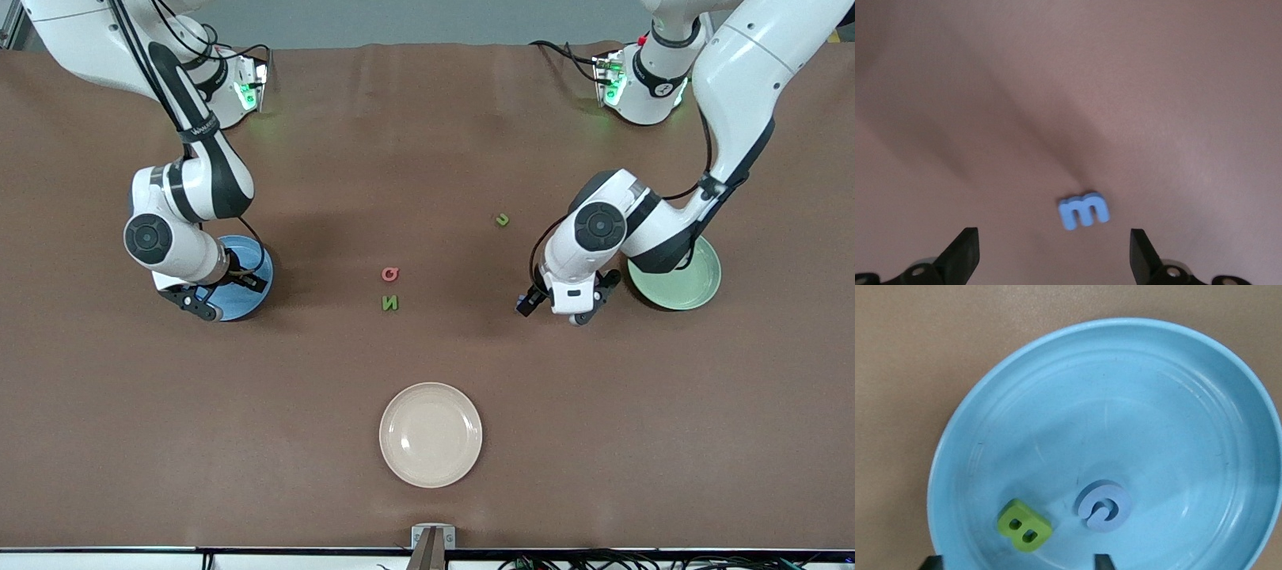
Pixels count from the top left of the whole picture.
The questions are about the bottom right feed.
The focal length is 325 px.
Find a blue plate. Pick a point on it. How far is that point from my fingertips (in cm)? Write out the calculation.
Where the fingertips would meet: pixel (1018, 565), depth ≈ 16.4 cm
Blue plate: pixel (1188, 397), depth ≈ 18.0 cm
Ahead = object depth - fingertip depth = 18.0 - 16.4 = 1.6 cm
Right of the fingertips ≈ 9.3 cm
Down from the fingertips ≈ -8.8 cm
Total distance = sqrt(ahead^2 + right^2 + down^2) = sqrt(1.6^2 + 9.3^2 + (-8.8)^2) = 12.9 cm
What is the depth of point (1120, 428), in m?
0.184
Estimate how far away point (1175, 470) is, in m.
0.194
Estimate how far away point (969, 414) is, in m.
0.158
